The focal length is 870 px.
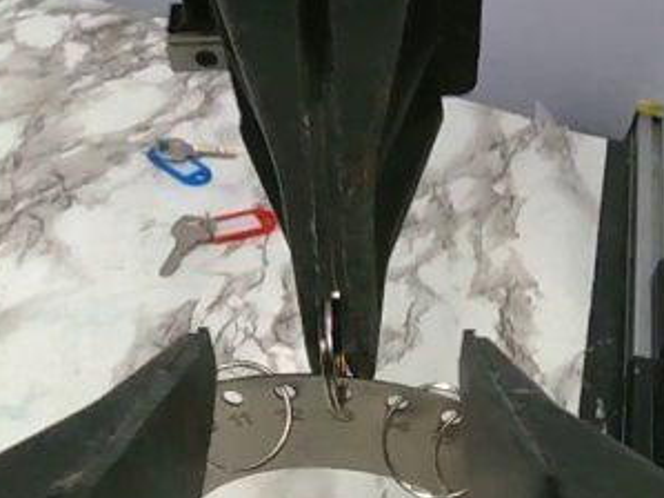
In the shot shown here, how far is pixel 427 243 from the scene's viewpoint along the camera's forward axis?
52.8cm

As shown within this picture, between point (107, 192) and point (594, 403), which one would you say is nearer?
point (594, 403)

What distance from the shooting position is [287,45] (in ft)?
0.53

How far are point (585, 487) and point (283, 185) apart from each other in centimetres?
9.8

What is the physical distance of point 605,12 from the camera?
663mm

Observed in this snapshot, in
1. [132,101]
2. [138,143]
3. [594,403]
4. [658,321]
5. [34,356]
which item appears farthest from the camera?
[132,101]

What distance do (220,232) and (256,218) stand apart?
25mm

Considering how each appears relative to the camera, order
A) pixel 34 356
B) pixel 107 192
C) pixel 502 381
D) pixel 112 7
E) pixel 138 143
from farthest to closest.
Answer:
pixel 112 7, pixel 138 143, pixel 107 192, pixel 34 356, pixel 502 381

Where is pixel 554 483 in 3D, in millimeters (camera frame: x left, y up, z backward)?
(-22, -23, -83)

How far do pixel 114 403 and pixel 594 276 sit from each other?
1.492 ft

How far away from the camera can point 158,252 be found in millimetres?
489

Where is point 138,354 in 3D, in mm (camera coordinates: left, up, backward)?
(94, -51, -428)

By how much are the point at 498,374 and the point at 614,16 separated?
0.61 m

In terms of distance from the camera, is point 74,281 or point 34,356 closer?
point 34,356

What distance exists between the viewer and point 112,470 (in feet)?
0.29

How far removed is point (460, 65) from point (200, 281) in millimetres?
287

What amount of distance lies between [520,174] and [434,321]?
0.576ft

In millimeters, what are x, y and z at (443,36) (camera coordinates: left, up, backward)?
(-26, 49, -202)

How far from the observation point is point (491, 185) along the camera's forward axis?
589 millimetres

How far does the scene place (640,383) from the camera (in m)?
0.46

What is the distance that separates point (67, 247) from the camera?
0.48 m

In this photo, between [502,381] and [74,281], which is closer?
[502,381]

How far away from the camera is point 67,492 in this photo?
8.3cm
